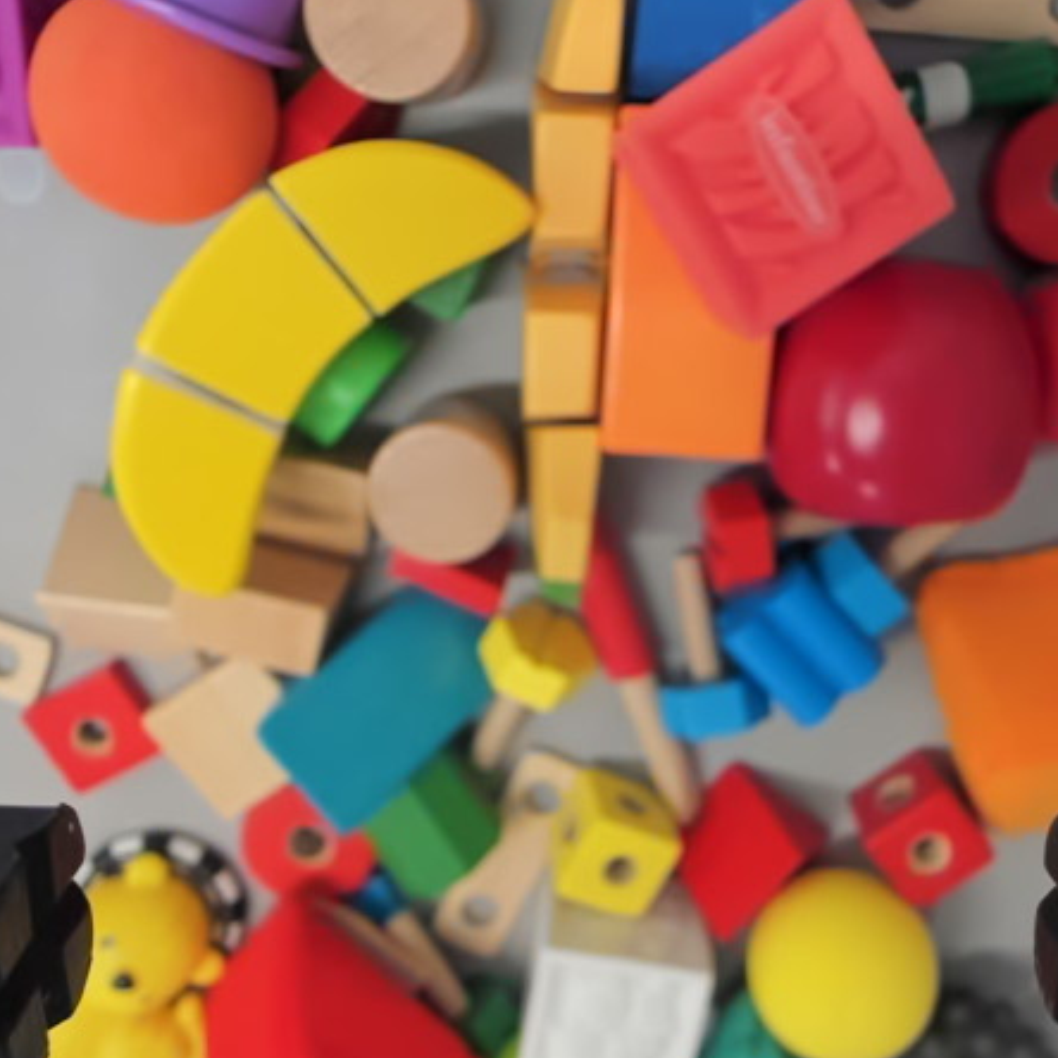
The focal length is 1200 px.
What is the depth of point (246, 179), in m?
0.320
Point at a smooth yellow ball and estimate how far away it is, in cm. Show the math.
Pixel: (842, 951)
Endpoints: (773, 901), (914, 1043)
Size in pixels = √((914 - 773)² + (1043 - 901)²) = 200 px
True size ≈ 6.3 cm
Distance = focal length × true size / size in pixels = 1200 × 6.3 / 200 = 37.8 cm
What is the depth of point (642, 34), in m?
0.309
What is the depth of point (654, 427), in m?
0.335
